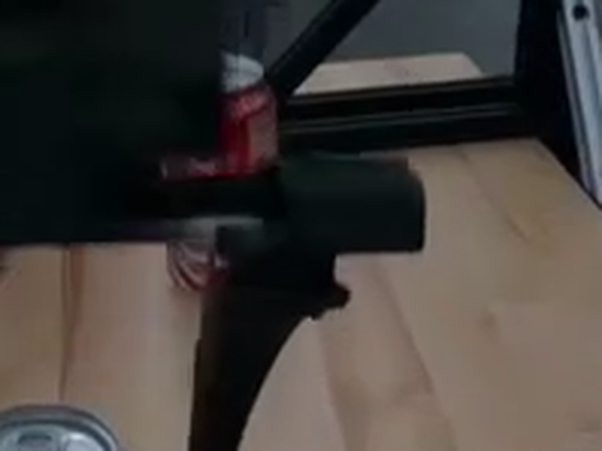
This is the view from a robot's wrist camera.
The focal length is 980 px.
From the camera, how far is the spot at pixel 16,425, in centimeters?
26.4 centimeters

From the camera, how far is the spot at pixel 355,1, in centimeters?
67.2 centimeters

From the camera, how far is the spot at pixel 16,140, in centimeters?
15.2 centimeters

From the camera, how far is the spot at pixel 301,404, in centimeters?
46.9 centimeters

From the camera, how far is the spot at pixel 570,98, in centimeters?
67.9 centimeters

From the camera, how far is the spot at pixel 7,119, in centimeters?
15.1 centimeters

